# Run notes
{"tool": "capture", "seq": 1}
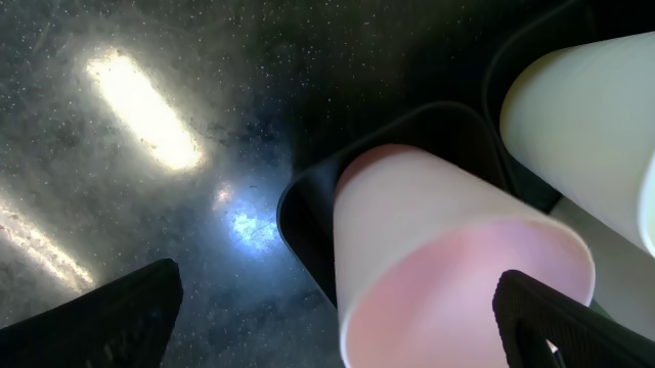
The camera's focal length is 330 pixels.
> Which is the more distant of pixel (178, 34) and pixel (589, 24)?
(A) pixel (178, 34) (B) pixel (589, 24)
(B)
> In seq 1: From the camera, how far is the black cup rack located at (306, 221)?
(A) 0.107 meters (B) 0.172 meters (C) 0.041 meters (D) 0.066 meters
(B)
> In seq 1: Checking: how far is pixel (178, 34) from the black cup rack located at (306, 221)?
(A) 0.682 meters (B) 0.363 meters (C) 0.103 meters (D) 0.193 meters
(C)
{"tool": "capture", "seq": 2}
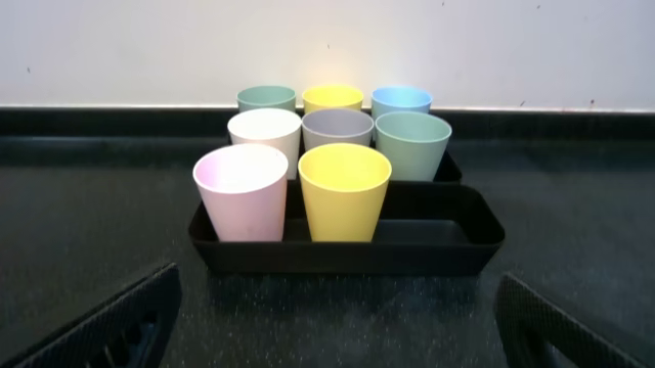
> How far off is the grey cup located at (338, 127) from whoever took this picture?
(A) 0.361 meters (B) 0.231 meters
(A)
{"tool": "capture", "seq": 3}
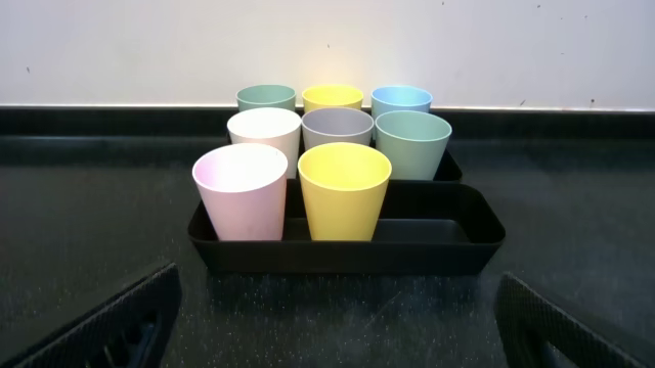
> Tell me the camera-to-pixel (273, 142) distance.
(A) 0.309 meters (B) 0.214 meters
(A)
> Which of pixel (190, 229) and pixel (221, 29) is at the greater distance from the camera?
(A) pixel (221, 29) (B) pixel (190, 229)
(A)
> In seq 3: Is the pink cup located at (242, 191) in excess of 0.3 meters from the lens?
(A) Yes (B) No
(B)
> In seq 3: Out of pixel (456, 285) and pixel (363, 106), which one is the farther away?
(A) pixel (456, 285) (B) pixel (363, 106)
(B)
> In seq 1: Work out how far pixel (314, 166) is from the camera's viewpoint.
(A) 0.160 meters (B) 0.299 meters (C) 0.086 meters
(A)
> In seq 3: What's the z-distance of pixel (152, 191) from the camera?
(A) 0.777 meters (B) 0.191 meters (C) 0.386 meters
(C)
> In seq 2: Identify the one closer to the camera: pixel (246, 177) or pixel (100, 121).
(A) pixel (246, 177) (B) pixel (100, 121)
(A)
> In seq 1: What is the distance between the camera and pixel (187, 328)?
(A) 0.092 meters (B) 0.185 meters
(B)
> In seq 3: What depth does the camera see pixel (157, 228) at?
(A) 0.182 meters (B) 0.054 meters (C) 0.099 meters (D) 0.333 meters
(D)
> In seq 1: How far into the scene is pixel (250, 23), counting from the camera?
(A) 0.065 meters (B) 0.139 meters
(B)
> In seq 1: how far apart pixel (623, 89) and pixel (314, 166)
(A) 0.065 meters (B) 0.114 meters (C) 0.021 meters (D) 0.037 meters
(B)
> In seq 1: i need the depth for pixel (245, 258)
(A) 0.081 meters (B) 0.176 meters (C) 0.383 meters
(B)
